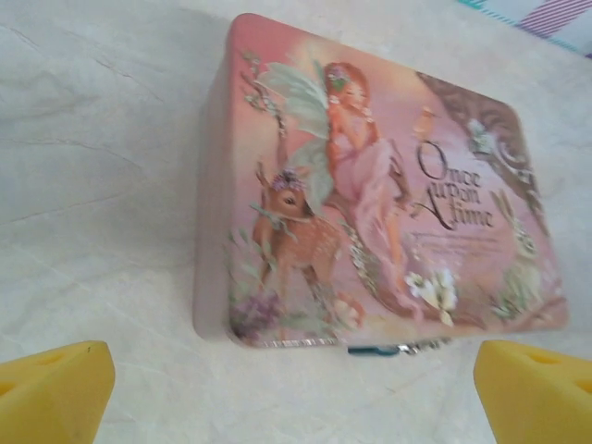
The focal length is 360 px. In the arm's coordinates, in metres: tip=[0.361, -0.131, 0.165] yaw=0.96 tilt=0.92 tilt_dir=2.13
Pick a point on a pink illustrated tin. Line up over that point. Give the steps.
Pink illustrated tin: at (371, 210)
Going straight down, the gripper lands at: (181, 362)
Gap right in the image ≈ 0.077 m
Gap up in the image ≈ 0.076 m
Image right, in the arm's axes = (cos(yaw), sin(yaw)) = (cos(0.96), sin(0.96)) = (0.574, 0.819)
Image up, in the arm's axes = (-sin(yaw), cos(yaw)) = (-0.819, 0.574)
Move = gap right × image right + gap up × image up = 0.077 × (0.574, 0.819) + 0.076 × (-0.819, 0.574) = (-0.018, 0.107) m
Goal = tip + move = (0.361, -0.131) + (-0.018, 0.107) = (0.343, -0.024) m
Distance to move = √((-0.018)² + 0.107²) = 0.109 m
Lined up to begin with (within 0.02 m)? 0.109 ≥ 0.02, so no
